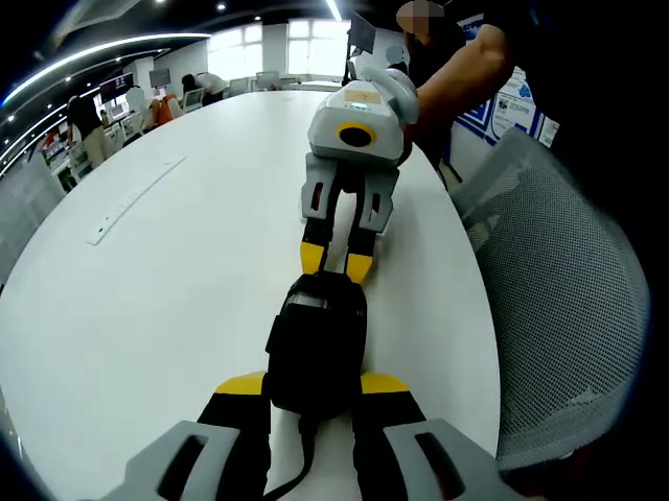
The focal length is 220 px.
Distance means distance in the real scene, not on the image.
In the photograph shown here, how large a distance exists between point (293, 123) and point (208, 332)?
61.6 centimetres

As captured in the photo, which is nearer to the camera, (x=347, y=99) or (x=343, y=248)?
(x=347, y=99)

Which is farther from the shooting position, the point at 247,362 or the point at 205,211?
the point at 205,211

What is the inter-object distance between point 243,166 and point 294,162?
0.096m

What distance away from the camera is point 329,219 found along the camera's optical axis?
0.205 meters

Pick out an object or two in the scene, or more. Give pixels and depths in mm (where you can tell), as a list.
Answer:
- tape measure (315, 344): 90 mm
- grey mesh chair (564, 313)

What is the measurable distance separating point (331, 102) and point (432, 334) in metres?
0.207

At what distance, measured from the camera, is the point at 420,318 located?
19.2 centimetres

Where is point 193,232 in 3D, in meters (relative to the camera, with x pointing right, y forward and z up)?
(-0.171, 0.251, 0.042)

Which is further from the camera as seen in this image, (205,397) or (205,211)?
(205,211)

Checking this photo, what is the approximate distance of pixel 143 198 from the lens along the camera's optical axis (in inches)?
12.09

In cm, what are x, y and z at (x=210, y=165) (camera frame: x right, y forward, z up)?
(-23.2, 37.4, 20.1)

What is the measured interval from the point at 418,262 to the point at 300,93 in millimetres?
1362

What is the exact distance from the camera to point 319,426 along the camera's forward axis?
133mm

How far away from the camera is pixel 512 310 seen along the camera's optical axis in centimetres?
20.1

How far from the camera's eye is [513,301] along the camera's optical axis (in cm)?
20.4

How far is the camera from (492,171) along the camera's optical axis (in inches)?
10.98

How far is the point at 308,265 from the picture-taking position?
0.203 meters
